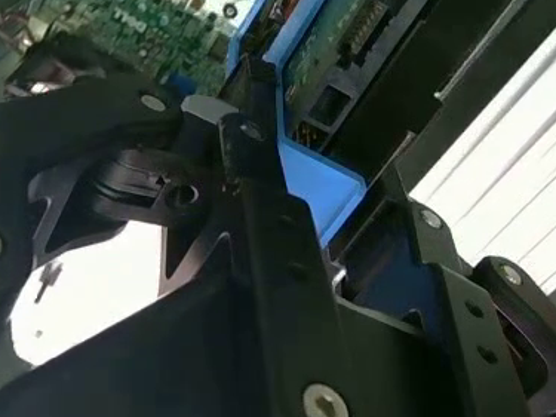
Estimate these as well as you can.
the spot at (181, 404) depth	6.7cm
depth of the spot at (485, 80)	28.8cm
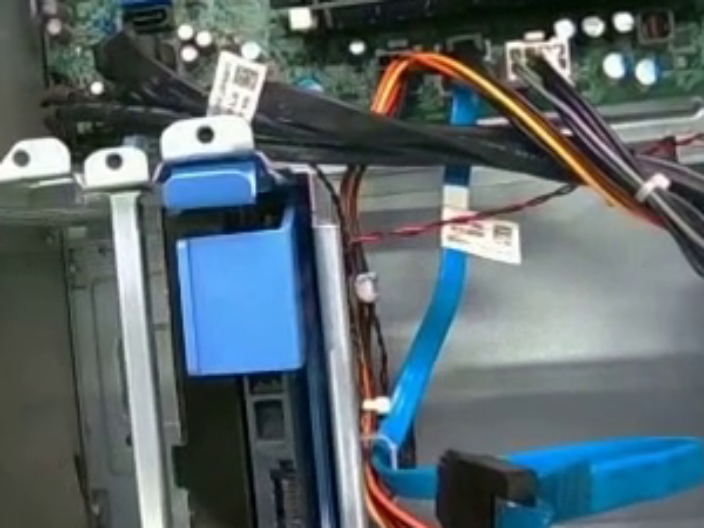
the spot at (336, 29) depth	30.7cm
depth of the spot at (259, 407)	18.0cm
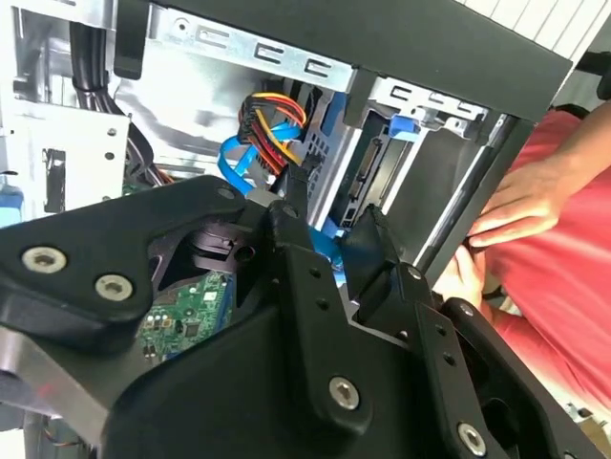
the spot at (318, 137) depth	24.8cm
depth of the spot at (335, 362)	6.8cm
